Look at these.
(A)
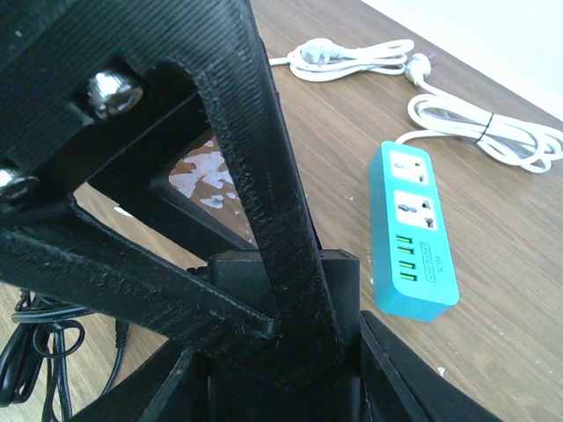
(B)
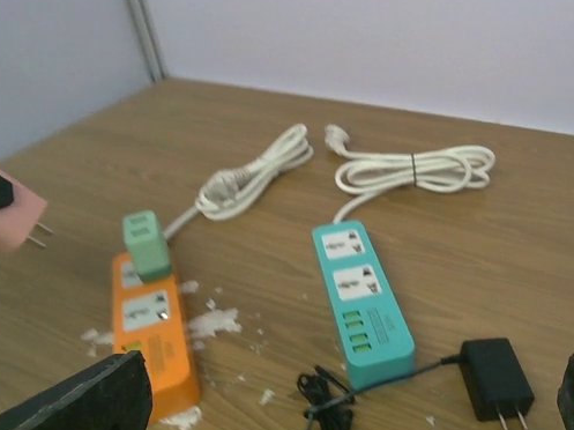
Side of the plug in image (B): right.
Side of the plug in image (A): right.
